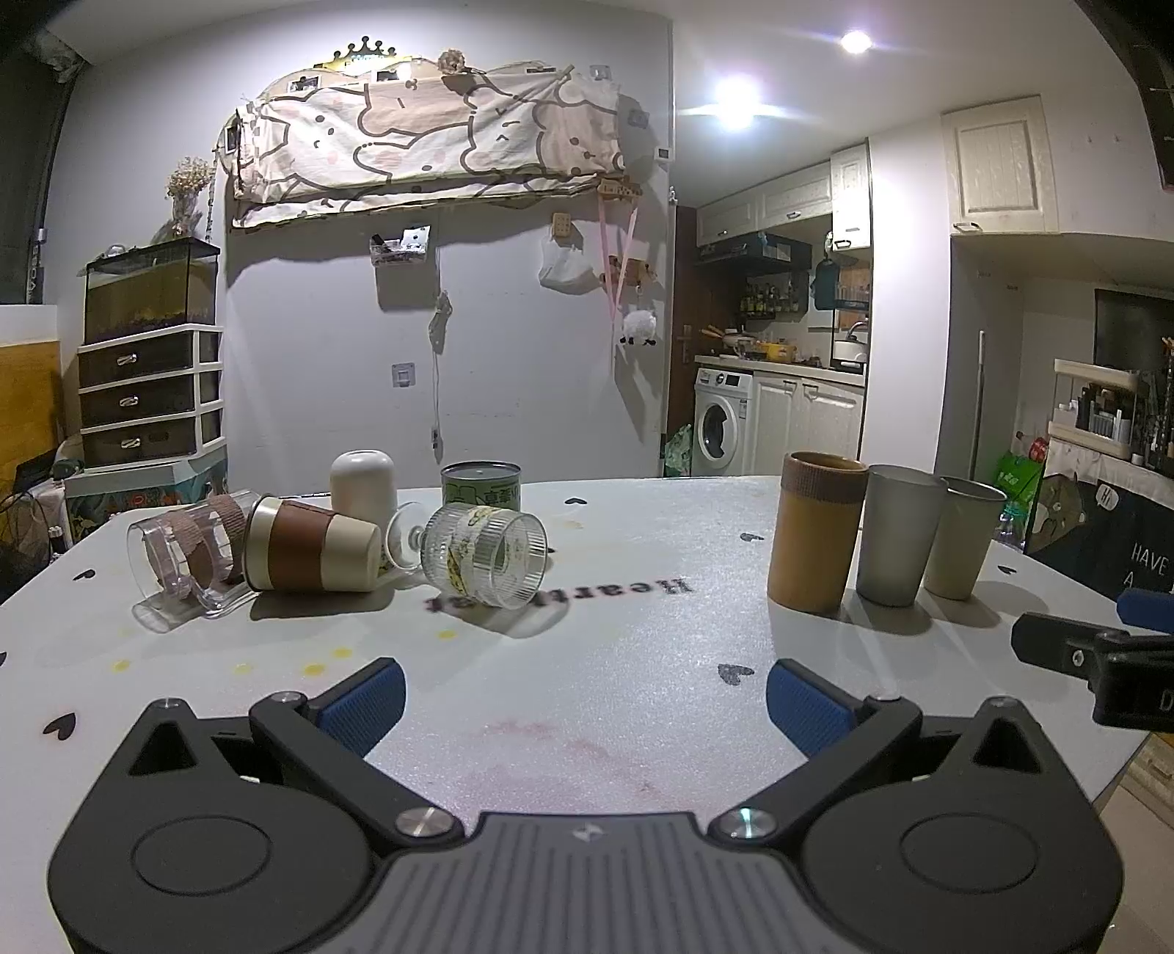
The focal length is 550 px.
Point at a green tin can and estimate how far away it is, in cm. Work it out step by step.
Pixel: (470, 481)
Opposite edges: (441, 479), (520, 487)
Span in the image = √((520 - 441)² + (487 - 479)²) = 79 px
True span ≈ 7.0 cm
Depth = focal length · true span / span in the image = 550 · 7.0 / 79 = 48.7 cm
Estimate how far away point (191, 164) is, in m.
0.783
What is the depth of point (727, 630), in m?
0.393
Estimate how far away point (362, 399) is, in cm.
120.6
